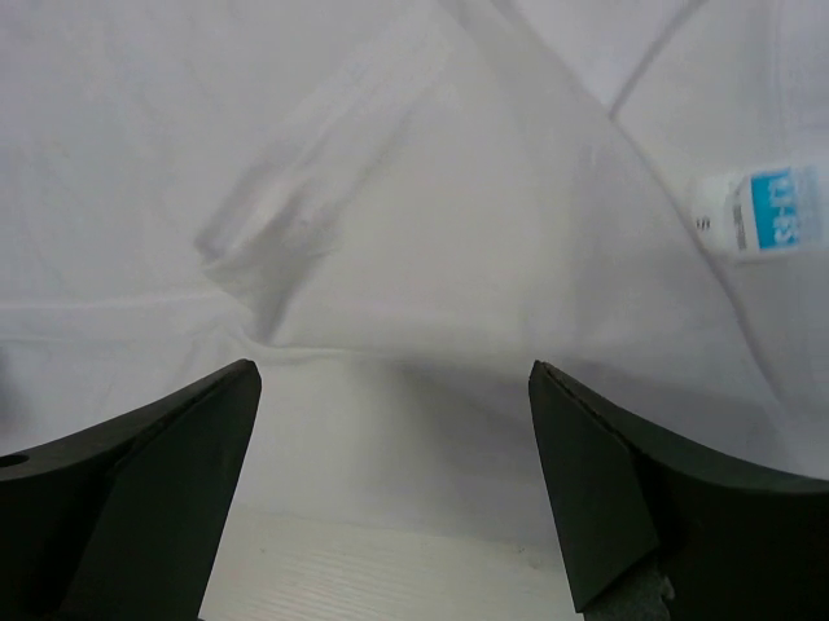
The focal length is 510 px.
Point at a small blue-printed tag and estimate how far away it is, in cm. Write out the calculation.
Location: (775, 206)
Endpoints: (772, 173), (780, 247)
Apparent size = sqrt((780 - 772)^2 + (247 - 173)^2) = 74 px
Actual size: about 2.1 cm
Distance = focal length * actual size / apparent size = 510 * 2.1 / 74 = 14.5 cm
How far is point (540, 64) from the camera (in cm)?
16.1
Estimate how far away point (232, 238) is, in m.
0.24
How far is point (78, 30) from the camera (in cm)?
25.3
